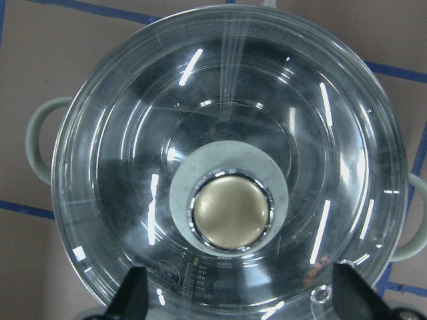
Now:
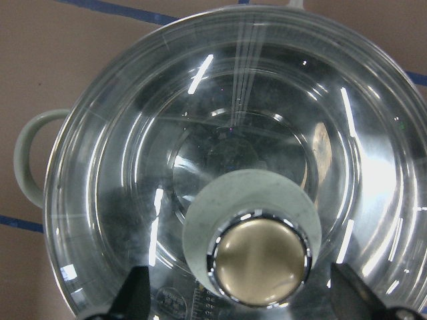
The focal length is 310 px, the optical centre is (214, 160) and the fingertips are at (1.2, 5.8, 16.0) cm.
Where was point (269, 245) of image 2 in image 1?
[239, 197]
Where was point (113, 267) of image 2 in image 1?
[118, 247]
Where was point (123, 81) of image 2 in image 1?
[119, 71]
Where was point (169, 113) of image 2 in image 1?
[162, 104]
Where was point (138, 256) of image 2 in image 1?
[139, 235]
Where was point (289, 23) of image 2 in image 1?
[266, 20]
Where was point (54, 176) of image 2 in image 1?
[60, 153]
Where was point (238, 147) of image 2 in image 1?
[226, 134]
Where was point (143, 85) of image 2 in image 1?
[138, 75]
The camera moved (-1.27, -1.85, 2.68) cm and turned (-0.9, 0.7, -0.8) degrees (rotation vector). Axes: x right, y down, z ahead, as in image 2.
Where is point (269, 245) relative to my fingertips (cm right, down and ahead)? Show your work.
Same point in image 1: (239, 197)
Lens distortion: small
With the camera's turn undone = (239, 197) rotated by (0.9, -0.7, 0.8) degrees = (235, 192)
Parallax in y = 192 − 245 = -53 px
Pixels from centre = 192 − 160 = 32 px
Depth = (focal length × move down − pixels from centre × move ahead) ÷ parallax = (310 × (-1.85) − 32 × 2.68) ÷ (-53) = (-573.5 − 85.76) ÷ (-53) = -659.26 ÷ (-53) = 12.4 cm
Right of the camera = (x − centre x) × depth ÷ focal length = (269 − 214) × 12.4 ÷ 310 = 2.2 cm
Down from the camera = (y − centre y) × depth ÷ focal length = (245 − 160) × 12.4 ÷ 310 = 3.4 cm
From the fingertips = (right, down, depth) − fingertips = (2.2, 3.4, 12.4) − (1.2, 5.8, 16.0) = (1.0, -2.4, -3.6) cm
Would the fingertips close on that exact spot? no
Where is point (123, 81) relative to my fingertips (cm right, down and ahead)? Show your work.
Same point in image 1: (119, 71)
Lens distortion: small
With the camera's turn undone = (119, 71) rotated by (0.9, -0.7, 0.8) degrees = (116, 64)
Parallax in y = 64 − 81 = -17 px
Pixels from centre = 64 − 160 = -96 px
Depth = (focal length × move down − pixels from centre × move ahead) ÷ parallax = (310 × (-1.85) − (-96) × 2.68) ÷ (-17) = (-573.5 − (-257.28)) ÷ (-17) = -316.22 ÷ (-17) = 18.6 cm
Right of the camera = (x − centre x) × depth ÷ focal length = (123 − 214) × 18.6 ÷ 310 = -5.5 cm
Down from the camera = (y − centre y) × depth ÷ focal length = (81 − 160) × 18.6 ÷ 310 = -4.7 cm
From the fingertips = (right, down, depth) − fingertips = (-5.5, -4.7, 18.6) − (1.2, 5.8, 16.0) = (-6.7, -10.5, 2.6) cm
Would the fingertips close on that exact spot? no
